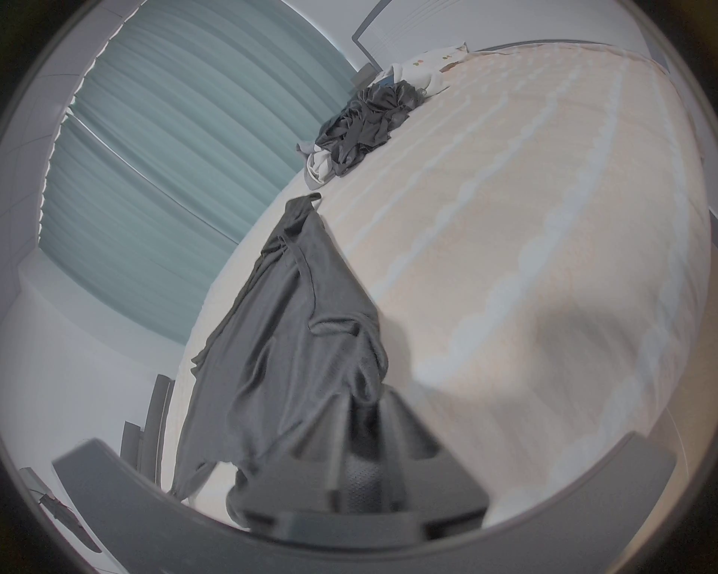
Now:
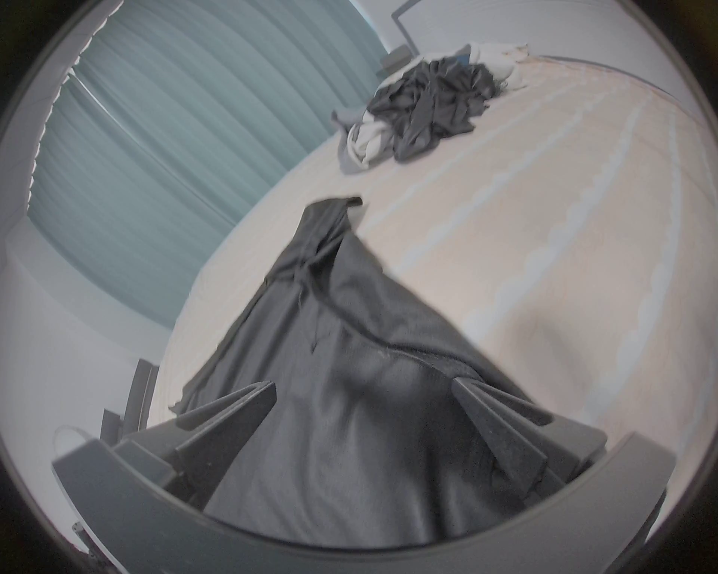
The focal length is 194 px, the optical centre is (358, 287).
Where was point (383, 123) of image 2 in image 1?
[327, 150]
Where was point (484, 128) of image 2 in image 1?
[396, 137]
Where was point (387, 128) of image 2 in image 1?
[330, 153]
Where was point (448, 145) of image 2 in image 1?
[369, 157]
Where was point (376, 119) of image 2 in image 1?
[322, 148]
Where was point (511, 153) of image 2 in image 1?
[398, 152]
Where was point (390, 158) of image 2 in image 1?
[337, 174]
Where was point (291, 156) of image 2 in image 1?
[282, 177]
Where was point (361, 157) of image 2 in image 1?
[317, 176]
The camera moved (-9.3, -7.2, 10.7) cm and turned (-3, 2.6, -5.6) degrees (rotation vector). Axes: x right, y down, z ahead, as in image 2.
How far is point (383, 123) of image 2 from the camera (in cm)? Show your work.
Match in image 1: (327, 150)
Lens distortion: too large to triangulate
Estimated depth ≈ 24.1 cm
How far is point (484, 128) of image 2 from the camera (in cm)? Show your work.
Match in image 1: (396, 137)
Lens distortion: too large to triangulate
Estimated depth ≈ 19.5 cm
